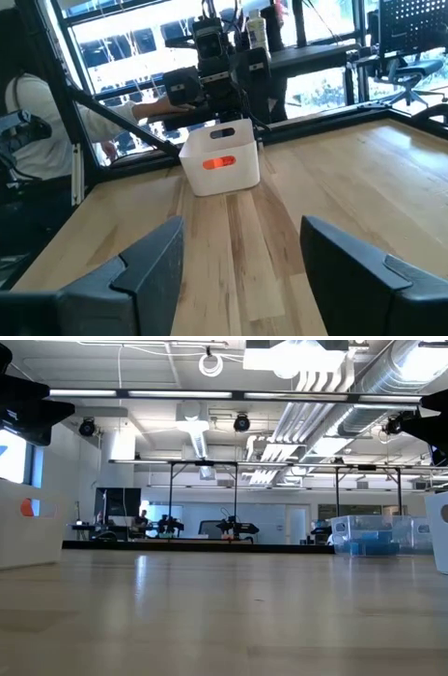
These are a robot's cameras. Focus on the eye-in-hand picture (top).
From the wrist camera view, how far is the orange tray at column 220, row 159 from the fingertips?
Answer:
approx 436 mm
